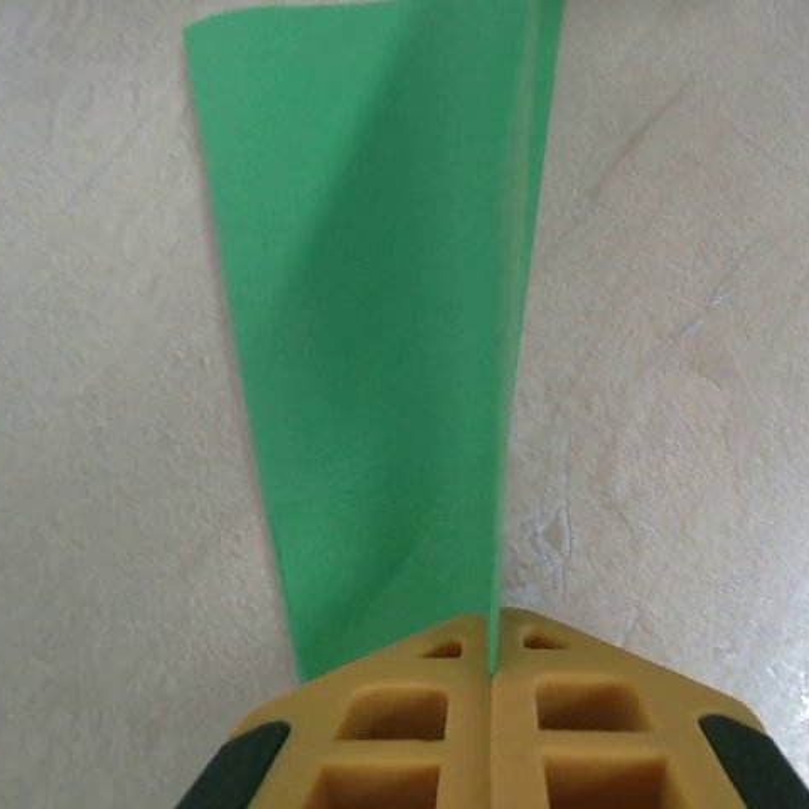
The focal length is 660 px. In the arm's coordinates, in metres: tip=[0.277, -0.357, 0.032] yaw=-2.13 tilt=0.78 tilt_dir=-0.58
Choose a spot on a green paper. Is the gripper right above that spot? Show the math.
Green paper: at (376, 133)
Spot straight below the gripper: (487, 637)
Error right in the picture ≈ -0.023 m
Error up in the picture ≈ 0.095 m
Picture right, in the arm's axes = (cos(yaw), sin(yaw)) = (cos(-2.13), sin(-2.13)) = (-0.531, -0.848)
Picture up, in the arm's axes = (-sin(yaw), cos(yaw)) = (0.848, -0.531)
Move = error right × picture right + error up × picture up = -0.023 × (-0.531, -0.848) + 0.095 × (0.848, -0.531) = (0.093, -0.031) m
New position = tip + move = (0.277, -0.357) + (0.093, -0.031) = (0.370, -0.388) m
Length of the move = √(0.093² + (-0.031)²) = 0.098 m
Lined up (within 0.02 m)? 0.098 ≥ 0.02, so no
